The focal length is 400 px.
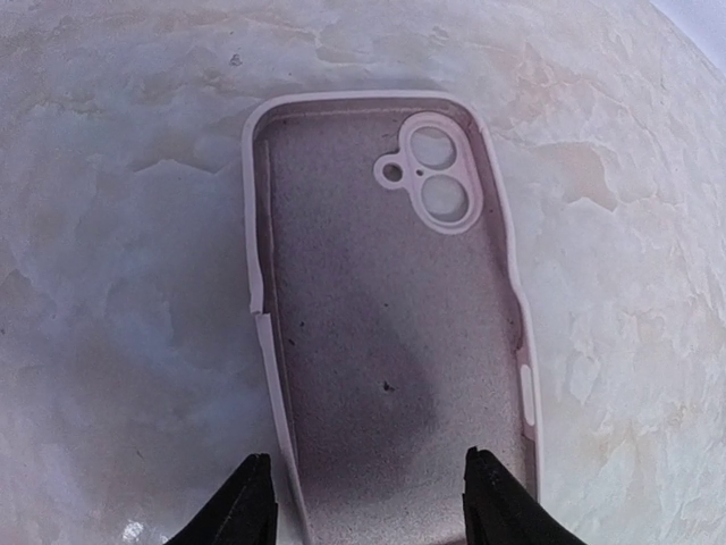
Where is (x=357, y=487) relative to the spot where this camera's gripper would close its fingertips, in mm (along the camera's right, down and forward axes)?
(-3, 11, 11)

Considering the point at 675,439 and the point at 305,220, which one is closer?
the point at 305,220

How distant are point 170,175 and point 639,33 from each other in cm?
26.2

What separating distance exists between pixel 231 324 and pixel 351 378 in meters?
0.036

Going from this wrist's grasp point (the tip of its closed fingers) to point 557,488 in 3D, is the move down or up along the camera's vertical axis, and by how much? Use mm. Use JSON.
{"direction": "down", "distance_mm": 28}

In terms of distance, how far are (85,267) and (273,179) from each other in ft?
0.206

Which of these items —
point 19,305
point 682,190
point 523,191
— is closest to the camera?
point 19,305

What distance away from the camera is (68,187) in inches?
3.92

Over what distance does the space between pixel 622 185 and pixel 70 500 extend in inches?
9.32

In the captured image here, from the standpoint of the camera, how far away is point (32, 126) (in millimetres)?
98

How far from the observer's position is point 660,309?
0.142 meters

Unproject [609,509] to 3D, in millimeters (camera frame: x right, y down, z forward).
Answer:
(102, 98, 125)

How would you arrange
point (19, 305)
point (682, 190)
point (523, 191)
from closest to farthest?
point (19, 305)
point (523, 191)
point (682, 190)

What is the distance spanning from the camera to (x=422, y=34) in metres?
0.133

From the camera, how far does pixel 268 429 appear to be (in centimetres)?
10.4

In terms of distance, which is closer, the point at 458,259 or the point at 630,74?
the point at 458,259

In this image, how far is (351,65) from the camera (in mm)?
125

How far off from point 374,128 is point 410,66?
32 millimetres

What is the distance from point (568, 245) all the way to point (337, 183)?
86mm

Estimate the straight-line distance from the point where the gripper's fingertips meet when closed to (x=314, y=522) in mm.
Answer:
28

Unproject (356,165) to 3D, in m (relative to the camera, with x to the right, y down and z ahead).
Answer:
(-0.002, -0.033, 0.118)

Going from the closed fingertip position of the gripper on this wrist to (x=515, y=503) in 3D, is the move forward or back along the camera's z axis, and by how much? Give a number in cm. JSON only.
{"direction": "back", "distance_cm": 2.8}

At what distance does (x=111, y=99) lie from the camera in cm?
10.6

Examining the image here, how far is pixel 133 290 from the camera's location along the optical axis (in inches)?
3.97

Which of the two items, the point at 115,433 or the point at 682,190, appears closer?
the point at 115,433

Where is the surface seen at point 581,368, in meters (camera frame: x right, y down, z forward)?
(0.079, 0.034, 0.128)

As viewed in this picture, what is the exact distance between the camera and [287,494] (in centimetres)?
10.1
